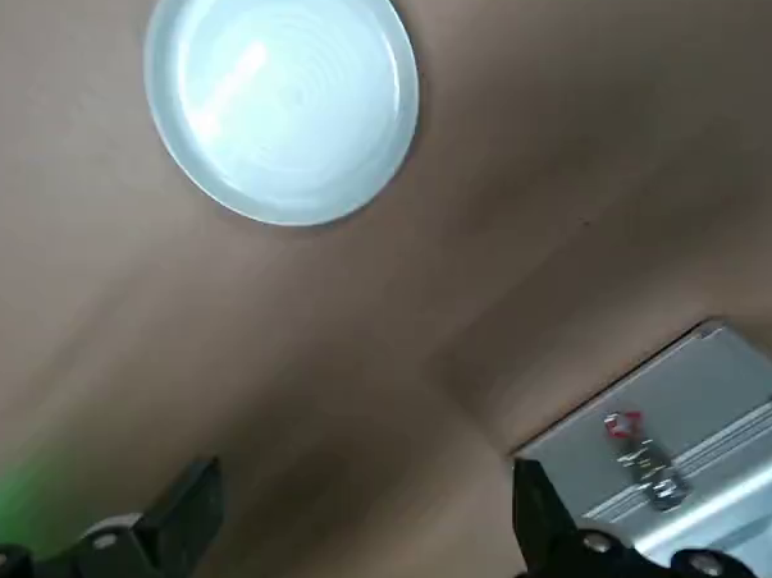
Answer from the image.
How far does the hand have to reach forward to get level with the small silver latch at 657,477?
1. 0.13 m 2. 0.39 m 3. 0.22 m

3. 0.22 m

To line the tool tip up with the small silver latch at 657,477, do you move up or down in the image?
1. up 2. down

2. down

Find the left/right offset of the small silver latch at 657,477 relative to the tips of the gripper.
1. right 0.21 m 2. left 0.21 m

1. right 0.21 m

